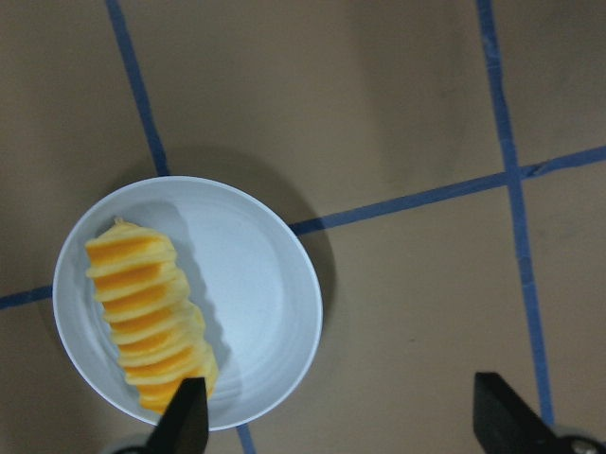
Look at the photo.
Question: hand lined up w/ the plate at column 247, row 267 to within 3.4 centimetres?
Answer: No

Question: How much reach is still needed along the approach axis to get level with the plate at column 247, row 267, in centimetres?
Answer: 18.0

